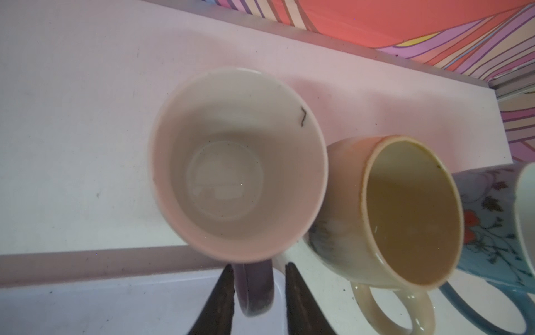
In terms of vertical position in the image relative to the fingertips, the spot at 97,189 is further up.
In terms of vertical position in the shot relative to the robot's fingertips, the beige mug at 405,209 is further up.
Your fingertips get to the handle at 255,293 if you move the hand 0.0 centimetres right, 0.1 centimetres down and 0.8 centimetres back.
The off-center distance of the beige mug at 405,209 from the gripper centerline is 12.0 centimetres right.
